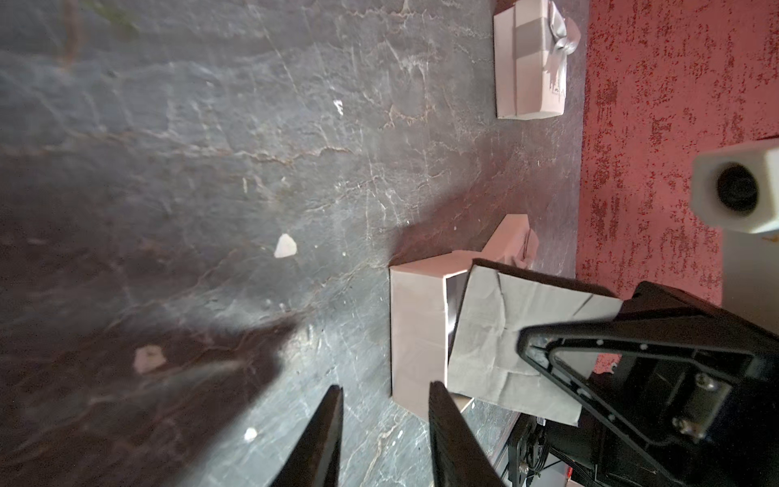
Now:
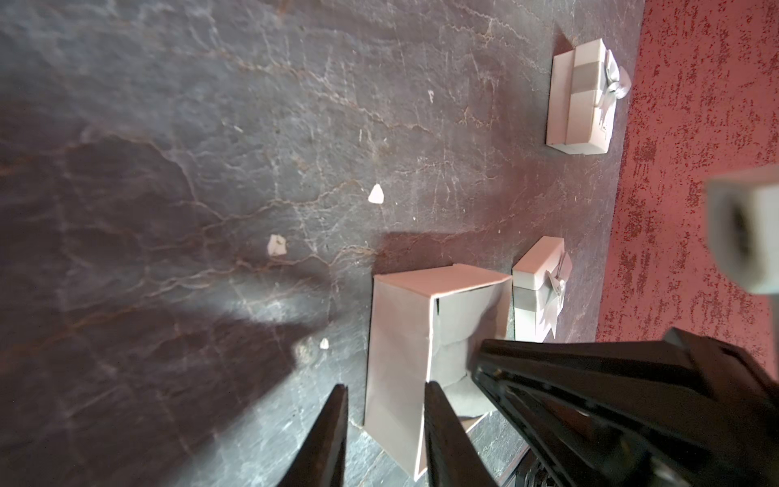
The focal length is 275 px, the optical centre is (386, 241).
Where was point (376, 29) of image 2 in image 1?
[238, 45]
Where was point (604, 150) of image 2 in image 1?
[559, 112]
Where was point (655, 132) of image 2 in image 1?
[615, 71]
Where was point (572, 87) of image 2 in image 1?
[517, 51]
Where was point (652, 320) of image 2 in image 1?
[626, 263]
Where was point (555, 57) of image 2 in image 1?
[495, 17]
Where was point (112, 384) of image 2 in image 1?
out of view
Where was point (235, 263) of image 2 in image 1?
[87, 404]
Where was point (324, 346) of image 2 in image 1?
[251, 435]
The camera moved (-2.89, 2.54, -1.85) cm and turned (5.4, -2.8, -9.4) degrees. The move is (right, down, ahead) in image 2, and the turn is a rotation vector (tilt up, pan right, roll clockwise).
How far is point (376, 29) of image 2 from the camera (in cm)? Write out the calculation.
Same point in image 1: (238, 45)
Lens distortion: small, but non-square pixels can throw off triangulation
Estimated depth ≈ 11.3 cm
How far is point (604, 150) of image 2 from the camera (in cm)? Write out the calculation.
Same point in image 1: (559, 112)
Lens distortion: small, but non-square pixels can throw off triangulation
Estimated depth ≈ 26.7 cm
